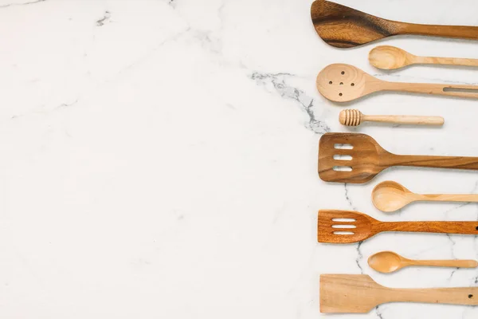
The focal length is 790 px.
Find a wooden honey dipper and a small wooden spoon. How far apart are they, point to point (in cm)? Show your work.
Wooden honey dipper: at (397, 119), depth ≈ 118.9 cm
Small wooden spoon: at (401, 261), depth ≈ 120.6 cm
Difference in the image plane ≈ 21.7 cm
Depth difference = 120.6 − 118.9 = 1.7 cm
Distance = √(difference in the image plane² + depth difference²) = √(21.7² + 1.7²) = 21.8 cm
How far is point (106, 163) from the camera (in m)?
1.230
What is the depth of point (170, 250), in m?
1.227
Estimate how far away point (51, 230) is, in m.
1.230
